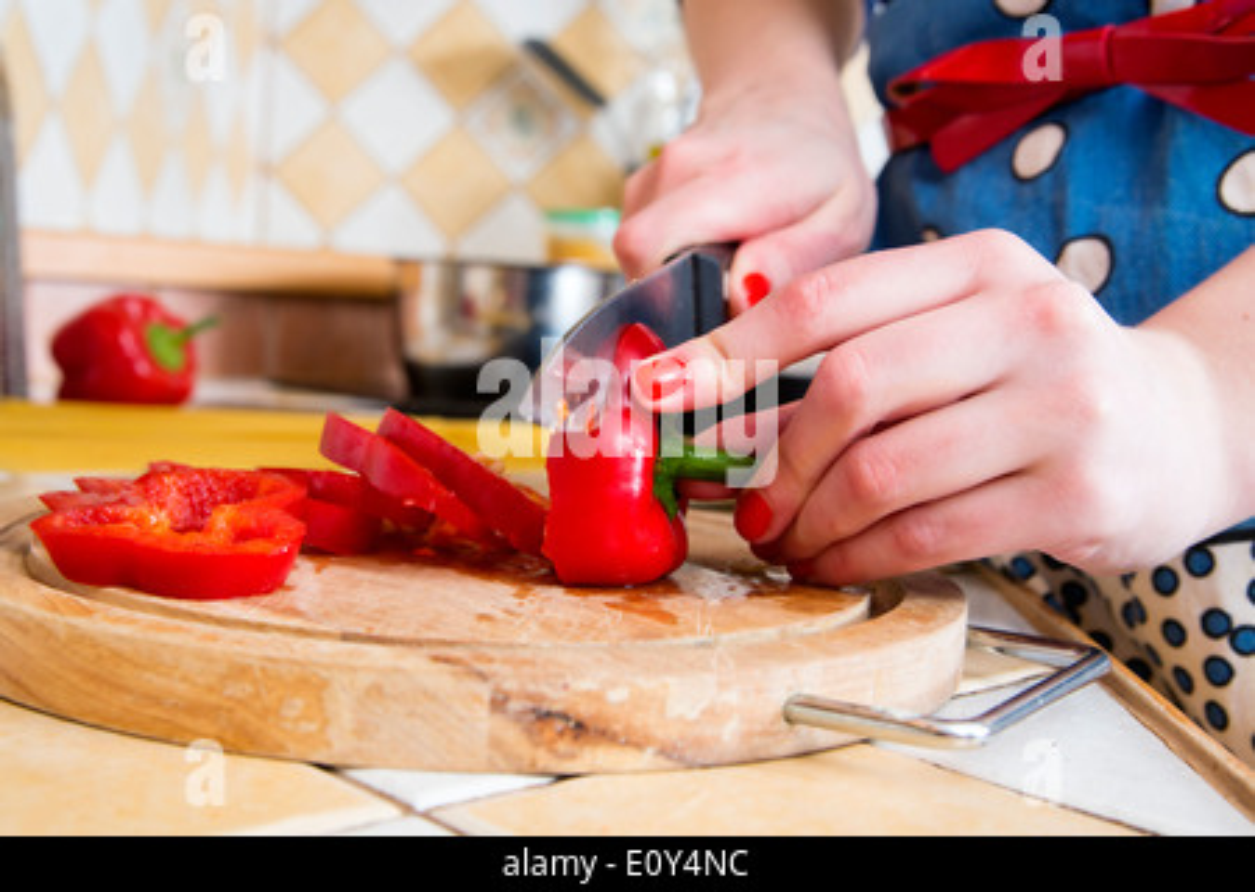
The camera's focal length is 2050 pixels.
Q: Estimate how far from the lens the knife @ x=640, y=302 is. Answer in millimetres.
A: 642 mm
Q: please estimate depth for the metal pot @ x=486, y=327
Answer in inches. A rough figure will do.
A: 56 in
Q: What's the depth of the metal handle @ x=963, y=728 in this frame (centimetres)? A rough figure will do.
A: 48 cm
